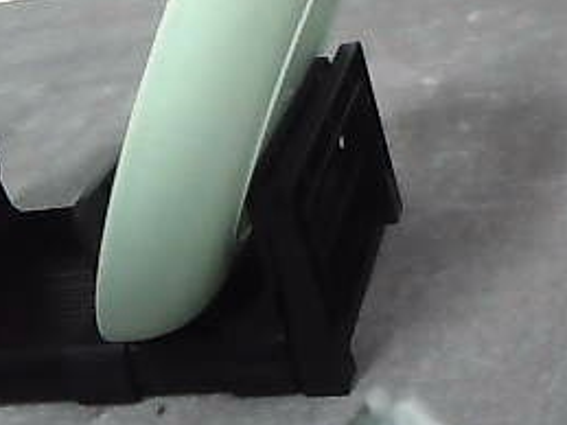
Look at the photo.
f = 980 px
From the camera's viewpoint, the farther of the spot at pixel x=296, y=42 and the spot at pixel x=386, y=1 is the spot at pixel x=386, y=1.
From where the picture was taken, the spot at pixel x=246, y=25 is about 25 centimeters away.
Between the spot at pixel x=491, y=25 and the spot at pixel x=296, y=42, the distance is 31 centimeters.
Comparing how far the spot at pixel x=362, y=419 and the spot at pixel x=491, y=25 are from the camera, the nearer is the spot at pixel x=362, y=419.
